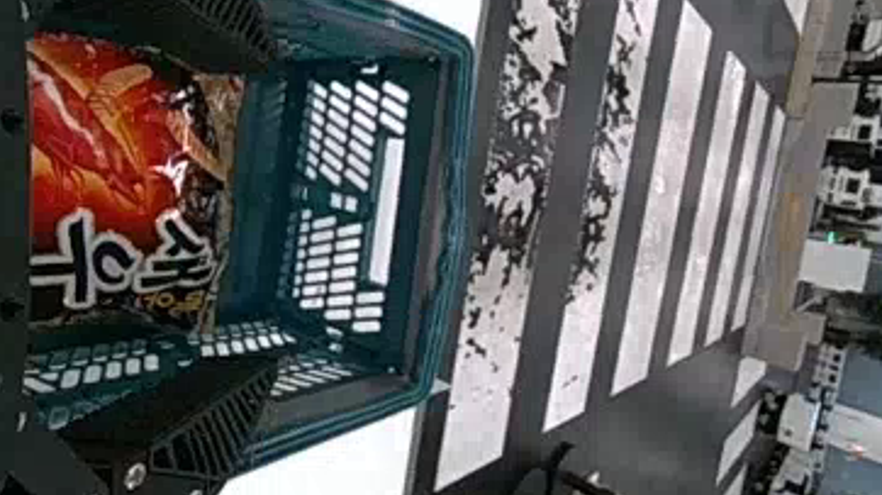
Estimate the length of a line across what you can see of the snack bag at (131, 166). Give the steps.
True span ≈ 13.7 cm
Opposite edges: (129, 317), (134, 49)
Span in pixels = √((134 − 129)² + (317 − 49)²) = 268 px
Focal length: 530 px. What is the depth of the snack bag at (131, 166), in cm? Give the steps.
Distance from the camera = focal length × true span ÷ span in pixels = 530 × 13.7 ÷ 268 = 27.1 cm
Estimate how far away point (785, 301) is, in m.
6.341
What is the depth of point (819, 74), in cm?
555.8
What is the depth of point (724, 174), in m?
3.981
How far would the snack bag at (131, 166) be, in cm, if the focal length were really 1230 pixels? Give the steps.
Distance from the camera = focal length × true span ÷ span in pixels = 1230 × 13.7 ÷ 268 = 62.9 cm
